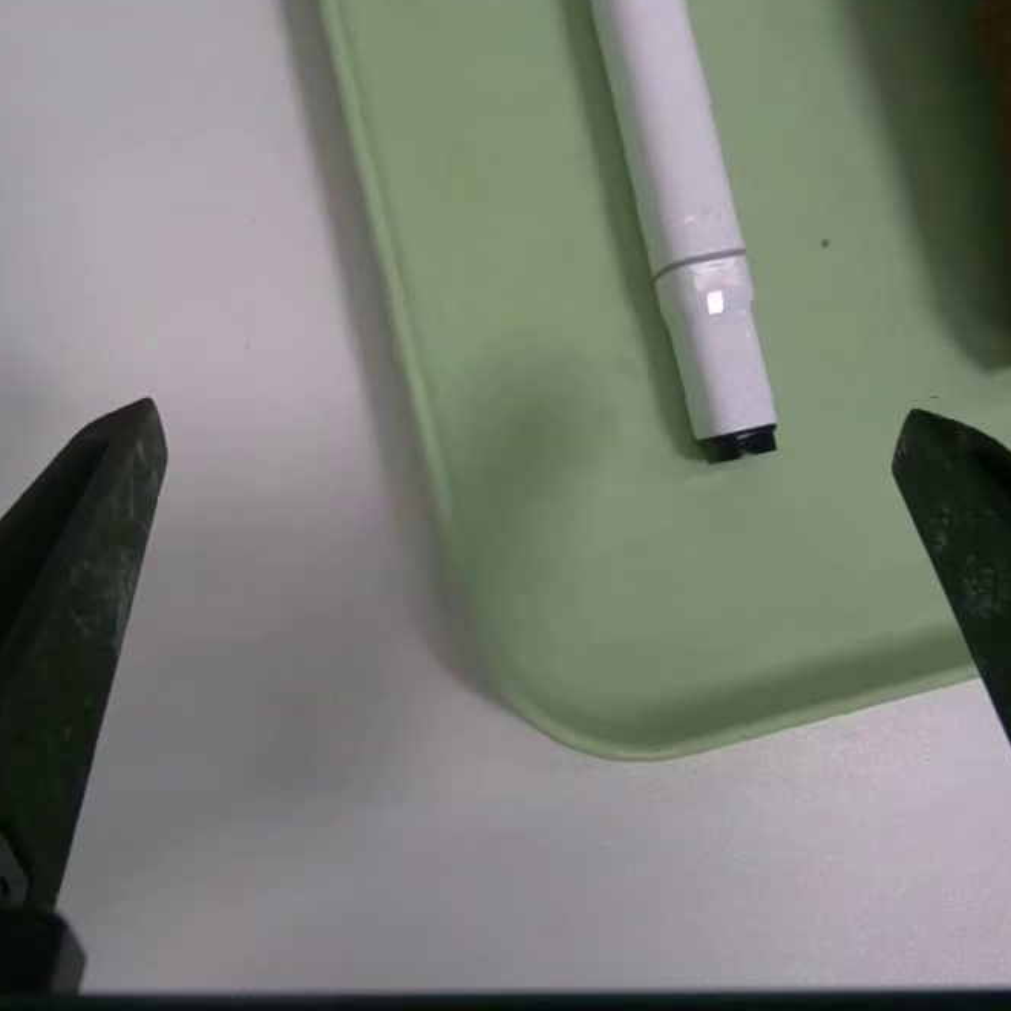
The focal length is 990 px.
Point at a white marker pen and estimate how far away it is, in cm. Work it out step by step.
Pixel: (665, 169)
Opposite edges: (633, 188), (724, 167)
Size in the image = sqrt((724 - 633)**2 + (188 - 167)**2) = 93 px
True size ~ 1.6 cm
Depth = focal length * true size / size in the image = 990 * 1.6 / 93 = 17.0 cm
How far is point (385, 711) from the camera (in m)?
0.183
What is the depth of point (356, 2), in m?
0.186
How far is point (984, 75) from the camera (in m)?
0.193
